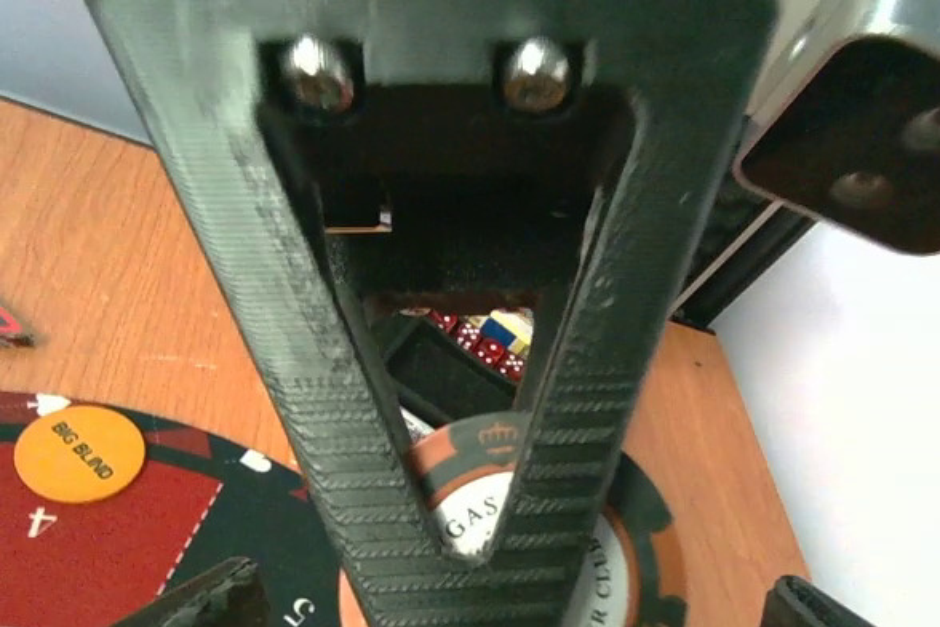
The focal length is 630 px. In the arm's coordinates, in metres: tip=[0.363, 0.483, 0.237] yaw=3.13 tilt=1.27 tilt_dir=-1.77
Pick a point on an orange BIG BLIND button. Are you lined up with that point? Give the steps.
Orange BIG BLIND button: pixel (80, 455)
Spot straight below the gripper: (520, 594)
Offset right in the picture ≈ -0.103 m
Offset up in the picture ≈ 0.120 m
Picture right, in the arm's axes = (cos(yaw), sin(yaw)) = (cos(3.13), sin(3.13)) = (-1.000, 0.012)
Picture up, in the arm's axes = (-sin(yaw), cos(yaw)) = (-0.012, -1.000)
Move = offset right * picture right + offset up * picture up = -0.103 * (-1.000, 0.012) + 0.120 * (-0.012, -1.000) = (0.102, -0.121) m
Target = tip + move = (0.363, 0.483) + (0.102, -0.121) = (0.465, 0.362) m
Distance to move = sqrt(0.102^2 + (-0.121)^2) = 0.158 m
Lined up (within 0.02 m)? 0.158 >= 0.02, so no
